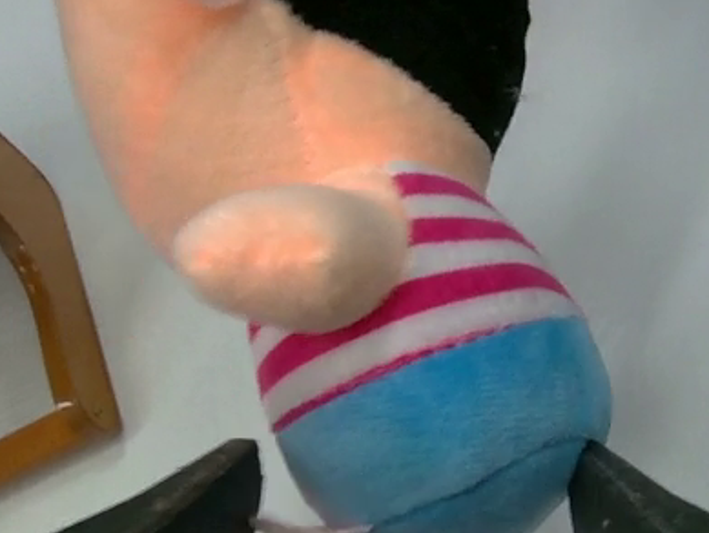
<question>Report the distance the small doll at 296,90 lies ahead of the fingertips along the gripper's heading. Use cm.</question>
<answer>4.0 cm</answer>
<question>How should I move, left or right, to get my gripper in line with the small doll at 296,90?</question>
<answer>left</answer>
